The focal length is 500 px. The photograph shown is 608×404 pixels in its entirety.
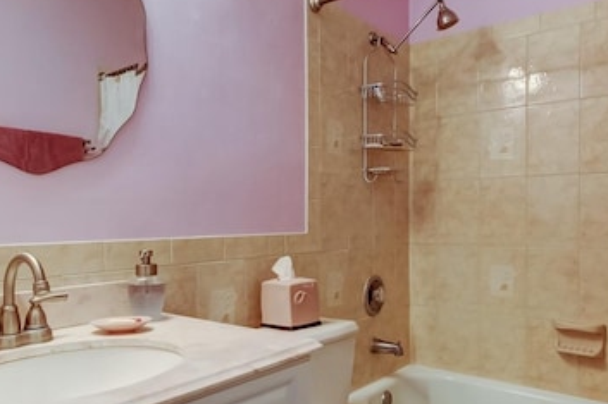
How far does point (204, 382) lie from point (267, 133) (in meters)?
1.04

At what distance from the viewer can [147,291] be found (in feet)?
3.74

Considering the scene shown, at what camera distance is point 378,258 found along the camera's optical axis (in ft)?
7.11

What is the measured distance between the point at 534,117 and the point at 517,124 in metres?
0.07

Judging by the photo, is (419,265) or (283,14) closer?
(283,14)

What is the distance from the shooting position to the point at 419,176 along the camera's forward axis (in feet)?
7.81

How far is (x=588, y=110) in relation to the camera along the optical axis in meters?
1.94

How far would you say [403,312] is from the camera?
2347 mm

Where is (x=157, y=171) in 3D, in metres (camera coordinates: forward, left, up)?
(1.31, 0.39, 0.08)

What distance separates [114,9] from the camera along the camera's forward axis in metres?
1.24

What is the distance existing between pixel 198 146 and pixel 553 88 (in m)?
1.47

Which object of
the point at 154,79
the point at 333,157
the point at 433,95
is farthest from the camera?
the point at 433,95

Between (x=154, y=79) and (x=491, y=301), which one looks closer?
(x=154, y=79)

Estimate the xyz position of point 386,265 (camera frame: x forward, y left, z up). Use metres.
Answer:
(2.23, -0.37, -0.28)

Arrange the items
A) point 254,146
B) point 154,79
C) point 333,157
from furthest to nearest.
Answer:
1. point 333,157
2. point 254,146
3. point 154,79

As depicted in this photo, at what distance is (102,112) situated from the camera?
1200 mm

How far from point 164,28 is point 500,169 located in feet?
4.92

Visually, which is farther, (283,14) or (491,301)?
(491,301)

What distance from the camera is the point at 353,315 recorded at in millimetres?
1996

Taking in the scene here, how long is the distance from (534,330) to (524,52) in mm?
1157

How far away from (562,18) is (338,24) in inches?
35.4

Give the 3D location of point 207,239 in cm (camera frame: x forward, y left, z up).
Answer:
(143, 28, -11)

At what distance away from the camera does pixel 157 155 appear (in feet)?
4.31
